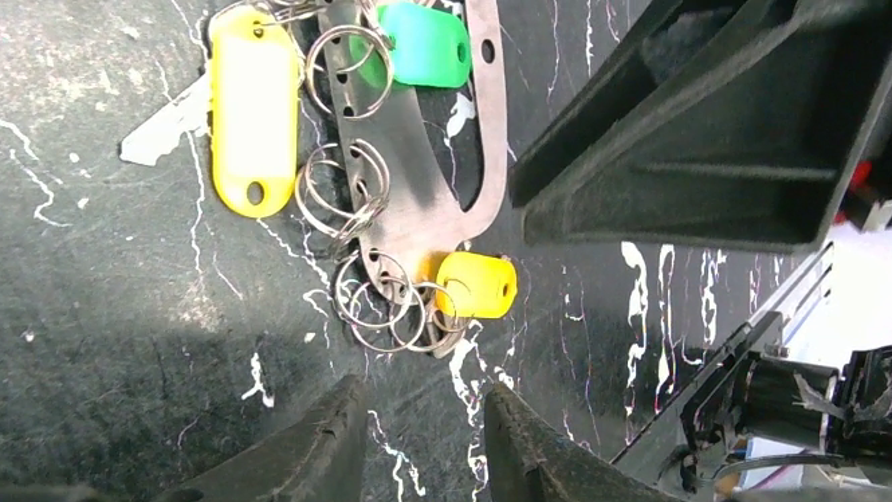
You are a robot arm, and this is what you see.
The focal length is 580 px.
Operator: For the green key at x=428, y=34, the stationary target, which direction must the small yellow tag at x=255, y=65 be moved horizontally in the image?
Robot: right
Operator: Which lateral side of the fingertips, as seen in the photo, is the white-tagged key at x=152, y=141 on?
Robot: left
Operator: What vertical direction in the picture is the white-tagged key at x=152, y=141 from the small yellow tag, up or down?
Robot: down
Operator: To land on the white-tagged key at x=152, y=141, should the green key at x=428, y=34 move up or down on screen?
Robot: down
